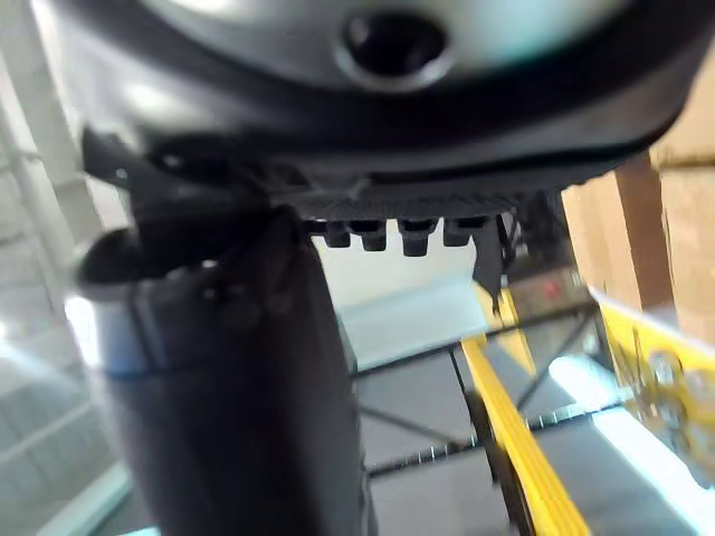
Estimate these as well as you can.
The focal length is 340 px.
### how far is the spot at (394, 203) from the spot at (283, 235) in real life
roughly 1.1 in

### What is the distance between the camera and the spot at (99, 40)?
1.7 in from the camera.

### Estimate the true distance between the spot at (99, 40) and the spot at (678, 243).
It's about 20.3 in.

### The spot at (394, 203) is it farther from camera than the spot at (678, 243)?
no

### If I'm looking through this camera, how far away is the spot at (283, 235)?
Close to 2.4 in.

